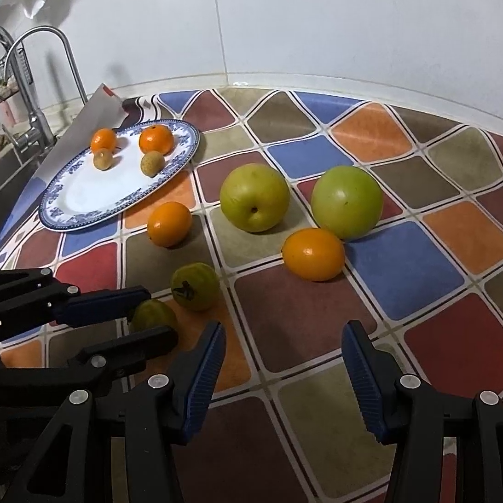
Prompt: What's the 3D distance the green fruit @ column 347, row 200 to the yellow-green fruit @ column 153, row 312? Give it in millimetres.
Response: approximately 133 mm

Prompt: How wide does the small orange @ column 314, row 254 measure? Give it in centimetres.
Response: approximately 3.7 cm

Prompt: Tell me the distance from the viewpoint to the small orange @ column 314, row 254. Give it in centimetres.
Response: approximately 16.2 cm

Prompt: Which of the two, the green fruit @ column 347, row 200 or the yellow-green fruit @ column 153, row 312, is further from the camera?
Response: the green fruit

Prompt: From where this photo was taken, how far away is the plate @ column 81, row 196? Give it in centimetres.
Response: approximately 26.5 cm

